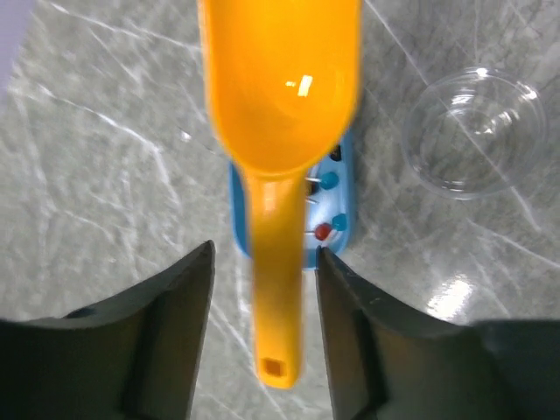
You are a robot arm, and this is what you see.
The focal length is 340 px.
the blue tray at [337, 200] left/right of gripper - Right.
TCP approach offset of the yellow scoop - 5.3 centimetres.
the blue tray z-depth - 30.2 centimetres.
